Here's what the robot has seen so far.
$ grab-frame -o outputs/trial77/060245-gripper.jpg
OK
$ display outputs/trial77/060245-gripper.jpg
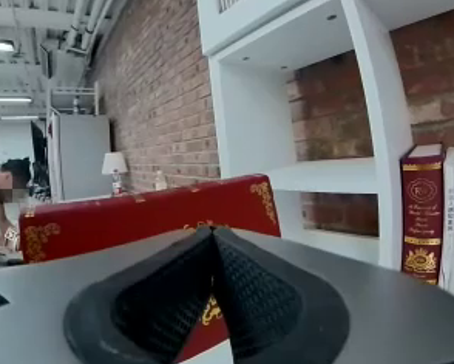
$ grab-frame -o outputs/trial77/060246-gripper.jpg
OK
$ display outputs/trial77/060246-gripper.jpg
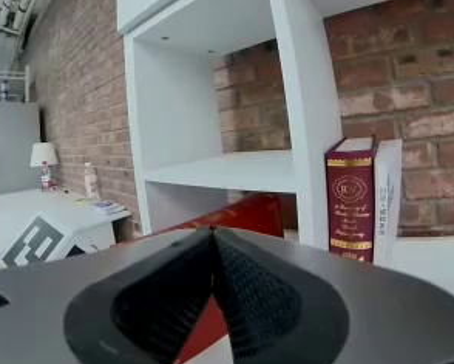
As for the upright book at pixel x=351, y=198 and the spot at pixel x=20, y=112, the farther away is the spot at pixel x=20, y=112.
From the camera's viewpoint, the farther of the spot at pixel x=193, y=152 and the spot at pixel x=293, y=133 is the spot at pixel x=193, y=152.
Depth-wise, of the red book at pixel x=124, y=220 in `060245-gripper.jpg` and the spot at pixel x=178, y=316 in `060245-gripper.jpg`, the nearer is the spot at pixel x=178, y=316 in `060245-gripper.jpg`.
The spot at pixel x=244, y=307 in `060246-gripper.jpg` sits 100 millimetres from the camera.
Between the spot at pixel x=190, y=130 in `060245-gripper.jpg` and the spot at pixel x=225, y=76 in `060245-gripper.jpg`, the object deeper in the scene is the spot at pixel x=190, y=130 in `060245-gripper.jpg`.
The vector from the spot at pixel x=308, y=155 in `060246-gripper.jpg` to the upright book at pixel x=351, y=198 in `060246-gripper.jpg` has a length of 83 millimetres.
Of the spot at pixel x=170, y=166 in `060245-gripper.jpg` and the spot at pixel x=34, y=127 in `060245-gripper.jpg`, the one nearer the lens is the spot at pixel x=170, y=166 in `060245-gripper.jpg`.
